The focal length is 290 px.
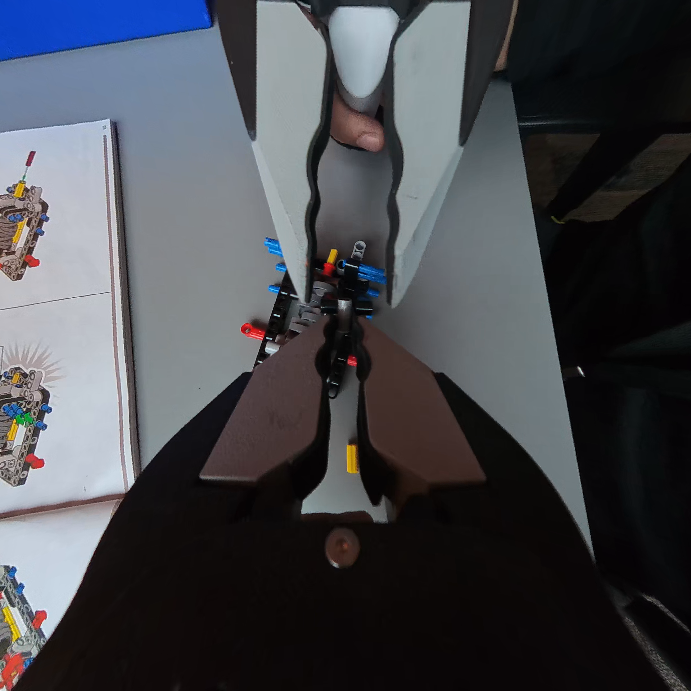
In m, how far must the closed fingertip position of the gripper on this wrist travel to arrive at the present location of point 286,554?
0.115

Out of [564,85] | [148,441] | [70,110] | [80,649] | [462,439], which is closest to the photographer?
[80,649]

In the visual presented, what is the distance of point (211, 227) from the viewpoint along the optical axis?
8.14 inches

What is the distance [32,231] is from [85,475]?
169 millimetres

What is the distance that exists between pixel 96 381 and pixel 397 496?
20.7 centimetres

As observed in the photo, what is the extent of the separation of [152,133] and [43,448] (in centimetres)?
22.9

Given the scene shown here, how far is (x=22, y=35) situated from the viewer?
20.9 centimetres

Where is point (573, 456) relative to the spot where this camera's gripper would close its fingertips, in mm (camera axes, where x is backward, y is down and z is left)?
(-36, 87, -148)

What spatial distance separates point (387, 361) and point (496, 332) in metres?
0.135

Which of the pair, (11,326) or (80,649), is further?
(11,326)

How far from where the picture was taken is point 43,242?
198 millimetres

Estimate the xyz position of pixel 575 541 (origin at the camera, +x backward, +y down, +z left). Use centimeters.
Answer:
(-5.4, 3.7, -4.3)

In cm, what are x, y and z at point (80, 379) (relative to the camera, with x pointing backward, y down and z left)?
(-18.5, 2.1, 16.9)

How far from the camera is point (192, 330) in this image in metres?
0.196

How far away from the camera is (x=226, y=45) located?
10.0 cm

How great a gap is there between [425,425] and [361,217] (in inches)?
6.89

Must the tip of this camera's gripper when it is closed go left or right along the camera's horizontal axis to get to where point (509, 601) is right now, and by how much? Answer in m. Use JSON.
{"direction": "right", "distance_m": 0.025}

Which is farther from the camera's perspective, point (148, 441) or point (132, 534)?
point (148, 441)

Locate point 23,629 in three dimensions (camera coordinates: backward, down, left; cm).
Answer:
(-16.2, 15.8, 17.9)

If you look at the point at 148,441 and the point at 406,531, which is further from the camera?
the point at 148,441

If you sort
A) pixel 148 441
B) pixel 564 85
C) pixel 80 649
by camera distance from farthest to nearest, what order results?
1. pixel 564 85
2. pixel 148 441
3. pixel 80 649

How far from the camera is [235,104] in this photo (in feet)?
0.725

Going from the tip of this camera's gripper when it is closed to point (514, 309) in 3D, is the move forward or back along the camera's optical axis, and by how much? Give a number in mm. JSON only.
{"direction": "forward", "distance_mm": 50}

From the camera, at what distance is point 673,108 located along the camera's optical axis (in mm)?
243

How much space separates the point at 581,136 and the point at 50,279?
54.88 inches

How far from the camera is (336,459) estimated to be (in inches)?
7.31

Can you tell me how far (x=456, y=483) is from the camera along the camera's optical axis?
64mm
